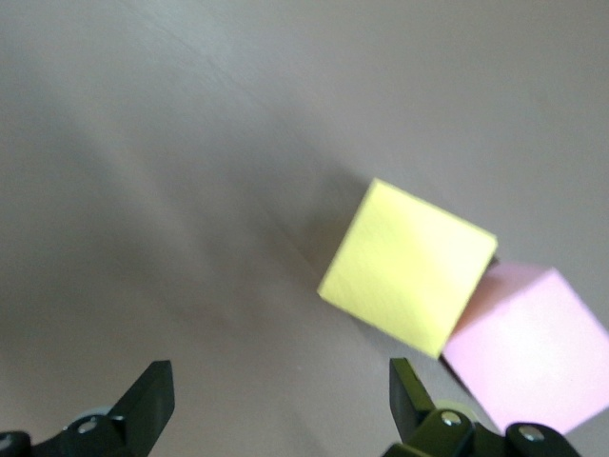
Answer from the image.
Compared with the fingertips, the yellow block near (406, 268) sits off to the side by 2.2 inches right.
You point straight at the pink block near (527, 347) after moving 4.2 inches right and 0.3 inches up.
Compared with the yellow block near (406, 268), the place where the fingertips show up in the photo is lower.
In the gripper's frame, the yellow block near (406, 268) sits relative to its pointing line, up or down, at 1.6 inches up.
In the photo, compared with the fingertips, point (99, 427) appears lower.
